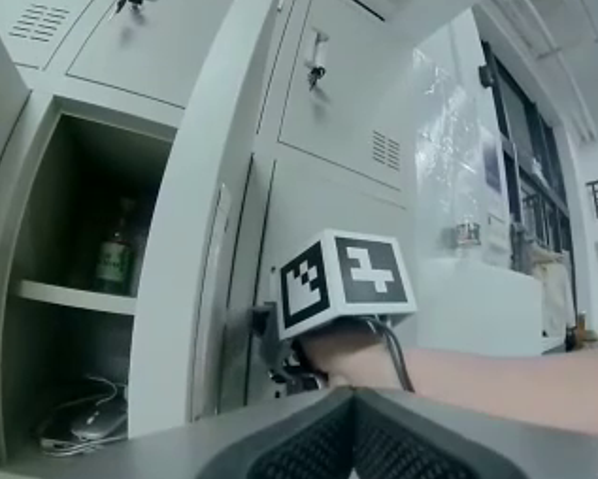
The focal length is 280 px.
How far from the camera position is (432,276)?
473mm

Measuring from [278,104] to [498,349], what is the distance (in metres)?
0.65

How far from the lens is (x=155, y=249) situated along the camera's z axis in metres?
0.10

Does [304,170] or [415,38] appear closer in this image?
[304,170]

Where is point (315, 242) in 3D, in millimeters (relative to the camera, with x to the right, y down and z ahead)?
(12, 2, 203)

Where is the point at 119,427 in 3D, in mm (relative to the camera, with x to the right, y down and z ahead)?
(-275, 270, 352)

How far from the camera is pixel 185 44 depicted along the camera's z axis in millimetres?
358

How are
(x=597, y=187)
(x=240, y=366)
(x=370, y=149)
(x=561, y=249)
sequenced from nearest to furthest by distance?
(x=240, y=366), (x=370, y=149), (x=561, y=249), (x=597, y=187)

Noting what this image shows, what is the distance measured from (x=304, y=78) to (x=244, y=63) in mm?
376

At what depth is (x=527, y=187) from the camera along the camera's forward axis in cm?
265.9

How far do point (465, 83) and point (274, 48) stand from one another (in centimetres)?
190.4

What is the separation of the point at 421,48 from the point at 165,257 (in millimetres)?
2009

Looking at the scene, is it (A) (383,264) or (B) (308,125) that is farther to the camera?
(B) (308,125)

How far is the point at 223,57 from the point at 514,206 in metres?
3.14

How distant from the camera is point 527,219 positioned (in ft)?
8.42

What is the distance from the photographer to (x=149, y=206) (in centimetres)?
63.9

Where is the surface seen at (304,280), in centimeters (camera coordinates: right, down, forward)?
(0.4, 2.9, 20.1)

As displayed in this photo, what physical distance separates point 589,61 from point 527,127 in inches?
73.46

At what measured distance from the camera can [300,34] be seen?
45.4 centimetres

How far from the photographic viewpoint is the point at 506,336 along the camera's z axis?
517 millimetres

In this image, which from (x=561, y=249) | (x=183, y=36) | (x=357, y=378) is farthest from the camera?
(x=561, y=249)

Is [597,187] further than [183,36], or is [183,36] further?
[597,187]

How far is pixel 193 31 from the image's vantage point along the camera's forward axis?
1.200 ft
